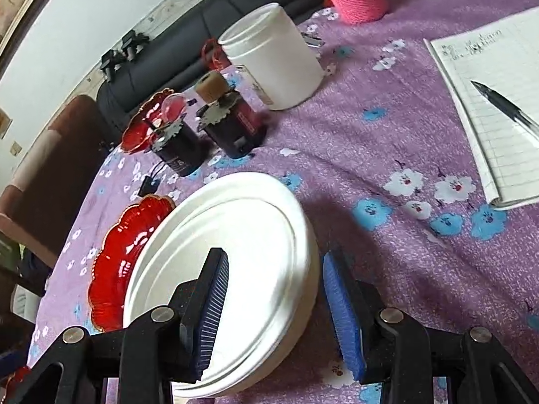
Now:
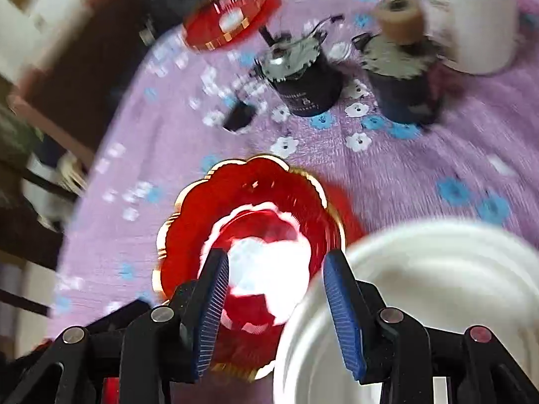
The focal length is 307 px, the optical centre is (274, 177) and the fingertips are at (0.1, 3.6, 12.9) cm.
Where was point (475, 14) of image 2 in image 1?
[263, 64]
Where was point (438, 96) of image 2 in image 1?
[257, 130]
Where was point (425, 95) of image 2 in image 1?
[241, 131]
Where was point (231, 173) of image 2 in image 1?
[132, 214]
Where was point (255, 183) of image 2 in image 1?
[146, 216]
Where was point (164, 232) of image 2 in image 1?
[93, 267]
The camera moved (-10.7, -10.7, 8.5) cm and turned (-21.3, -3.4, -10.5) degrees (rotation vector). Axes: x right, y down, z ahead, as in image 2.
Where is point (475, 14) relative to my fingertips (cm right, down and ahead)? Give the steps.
In image 1: (263, 64)
Lens distortion: too large to triangulate
Estimated depth ≈ 16.3 cm
Right of the camera ≈ 14.6 cm
Down from the camera ≈ -11.8 cm
Offset = (right, down, depth) - fingertips = (14.6, -11.8, 16.3) - (0.1, 3.6, 12.9) = (14.5, -15.4, 3.4) cm
Between the fingers? no
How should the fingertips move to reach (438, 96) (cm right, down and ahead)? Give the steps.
In image 1: (257, 130)
Lens distortion: too large to triangulate
Estimated depth ≈ 20.8 cm
Right of the camera ≈ 12.8 cm
Down from the camera ≈ -6.3 cm
Offset = (right, down, depth) - fingertips = (12.8, -6.3, 20.8) - (0.1, 3.6, 12.9) = (12.7, -9.9, 7.9) cm
Between the fingers? no
